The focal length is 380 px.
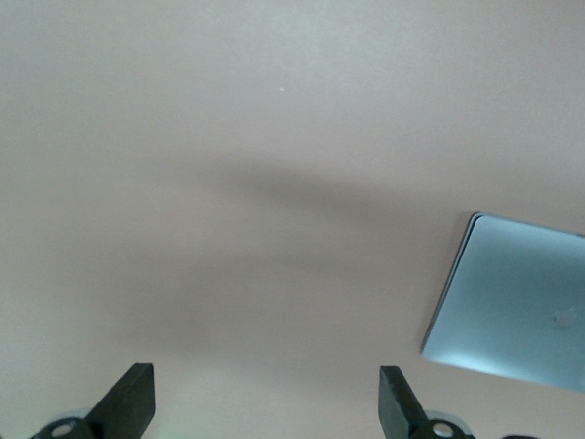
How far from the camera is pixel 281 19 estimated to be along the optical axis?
1.313 ft

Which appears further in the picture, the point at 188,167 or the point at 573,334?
the point at 573,334

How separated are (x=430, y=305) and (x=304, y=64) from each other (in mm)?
331

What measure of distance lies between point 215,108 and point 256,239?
6.35 inches

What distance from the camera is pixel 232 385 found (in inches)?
21.33

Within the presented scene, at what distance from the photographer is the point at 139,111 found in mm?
436

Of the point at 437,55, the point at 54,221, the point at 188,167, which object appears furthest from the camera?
the point at 54,221

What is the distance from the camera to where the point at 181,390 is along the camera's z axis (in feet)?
1.80

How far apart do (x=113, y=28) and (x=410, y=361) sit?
54.2 cm

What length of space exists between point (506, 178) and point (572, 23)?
16.2 centimetres

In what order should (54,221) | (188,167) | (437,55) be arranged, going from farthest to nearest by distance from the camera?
(54,221)
(188,167)
(437,55)

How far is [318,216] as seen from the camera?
1.514ft

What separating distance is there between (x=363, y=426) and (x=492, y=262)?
0.988 feet

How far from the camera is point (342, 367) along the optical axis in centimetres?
52.3

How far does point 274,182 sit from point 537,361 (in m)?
0.42

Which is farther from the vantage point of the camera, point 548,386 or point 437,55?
point 548,386

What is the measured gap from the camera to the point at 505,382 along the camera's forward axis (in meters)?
0.52

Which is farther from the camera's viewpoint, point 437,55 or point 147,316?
point 147,316

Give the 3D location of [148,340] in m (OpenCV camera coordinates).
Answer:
(-0.201, 0.169, 0.527)

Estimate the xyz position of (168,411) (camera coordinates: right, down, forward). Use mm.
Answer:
(-187, 289, 563)

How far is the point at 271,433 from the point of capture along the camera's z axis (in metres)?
0.56

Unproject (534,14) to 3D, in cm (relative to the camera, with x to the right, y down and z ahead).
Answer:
(24.3, -20.6, 38.6)

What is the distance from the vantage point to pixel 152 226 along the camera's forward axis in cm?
47.7
